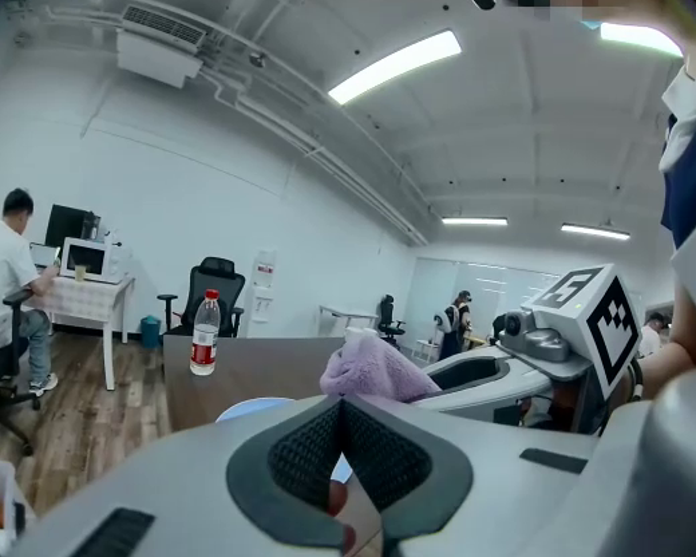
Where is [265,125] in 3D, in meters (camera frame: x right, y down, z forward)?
(-1.025, -2.006, 2.193)

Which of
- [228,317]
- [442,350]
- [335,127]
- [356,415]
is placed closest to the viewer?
[356,415]

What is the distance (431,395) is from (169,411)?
0.459m

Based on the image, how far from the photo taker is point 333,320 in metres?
3.598

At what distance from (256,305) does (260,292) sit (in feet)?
0.635

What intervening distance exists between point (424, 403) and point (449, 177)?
215.77 inches

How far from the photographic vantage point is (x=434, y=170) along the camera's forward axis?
14.179ft

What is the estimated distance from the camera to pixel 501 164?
10.699 ft

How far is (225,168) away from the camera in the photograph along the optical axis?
2.309 metres

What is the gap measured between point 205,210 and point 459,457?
2.966 meters

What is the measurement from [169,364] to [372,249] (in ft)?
14.609

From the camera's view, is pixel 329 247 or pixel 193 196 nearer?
pixel 193 196

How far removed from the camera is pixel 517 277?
13.963 feet

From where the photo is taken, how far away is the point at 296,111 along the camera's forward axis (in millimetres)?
2574

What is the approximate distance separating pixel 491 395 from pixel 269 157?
11.627ft

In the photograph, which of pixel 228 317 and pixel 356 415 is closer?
pixel 356 415

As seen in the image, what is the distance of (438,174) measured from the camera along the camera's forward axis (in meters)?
4.408

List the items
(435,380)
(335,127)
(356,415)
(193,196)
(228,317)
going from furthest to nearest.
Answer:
(335,127), (193,196), (228,317), (435,380), (356,415)

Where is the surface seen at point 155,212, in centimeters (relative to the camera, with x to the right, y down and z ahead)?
(-218.4, -82.2, 174.4)

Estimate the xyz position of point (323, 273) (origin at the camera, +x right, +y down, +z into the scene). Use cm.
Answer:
(-44.2, -8.8, 361.5)

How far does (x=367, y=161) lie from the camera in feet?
12.918

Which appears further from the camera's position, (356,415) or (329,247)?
(329,247)

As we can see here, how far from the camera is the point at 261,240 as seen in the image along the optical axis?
2.793 metres
